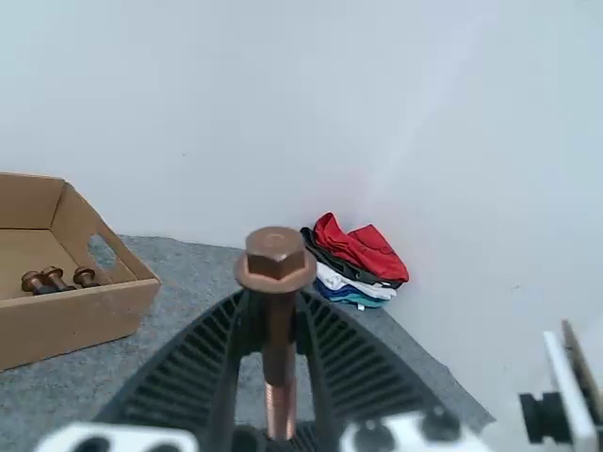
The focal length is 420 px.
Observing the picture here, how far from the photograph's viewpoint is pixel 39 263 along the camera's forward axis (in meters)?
0.434

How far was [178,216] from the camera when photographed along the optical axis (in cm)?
61.3

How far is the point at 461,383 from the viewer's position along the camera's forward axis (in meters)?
0.695

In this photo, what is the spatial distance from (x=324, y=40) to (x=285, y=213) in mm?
286

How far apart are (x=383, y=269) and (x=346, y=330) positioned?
0.671 meters

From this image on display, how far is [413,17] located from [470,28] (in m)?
0.142

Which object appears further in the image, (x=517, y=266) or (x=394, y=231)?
(x=394, y=231)

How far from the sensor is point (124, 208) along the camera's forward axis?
1.832ft

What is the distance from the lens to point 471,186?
2.331ft

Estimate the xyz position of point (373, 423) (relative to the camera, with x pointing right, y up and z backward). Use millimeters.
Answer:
(13, -35, -76)

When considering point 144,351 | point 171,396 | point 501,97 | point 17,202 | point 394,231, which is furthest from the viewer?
point 394,231

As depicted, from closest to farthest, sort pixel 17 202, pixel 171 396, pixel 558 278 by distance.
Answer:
pixel 171 396 → pixel 17 202 → pixel 558 278

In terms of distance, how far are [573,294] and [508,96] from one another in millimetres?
317

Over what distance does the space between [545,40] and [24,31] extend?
68.6cm

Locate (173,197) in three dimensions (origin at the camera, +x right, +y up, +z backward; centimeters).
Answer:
(-17.6, 4.0, -59.2)

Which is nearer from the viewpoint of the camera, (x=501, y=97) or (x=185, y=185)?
(x=185, y=185)

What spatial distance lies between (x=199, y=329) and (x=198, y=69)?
1.545 feet

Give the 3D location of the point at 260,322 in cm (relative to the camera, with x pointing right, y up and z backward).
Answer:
(-1.1, -2.7, -11.7)

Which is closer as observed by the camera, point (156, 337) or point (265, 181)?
point (156, 337)

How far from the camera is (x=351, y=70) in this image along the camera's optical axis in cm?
65.4

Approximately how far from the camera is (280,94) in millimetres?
602

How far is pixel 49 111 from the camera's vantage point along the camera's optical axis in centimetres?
44.7

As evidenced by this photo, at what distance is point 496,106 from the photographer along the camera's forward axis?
693 mm
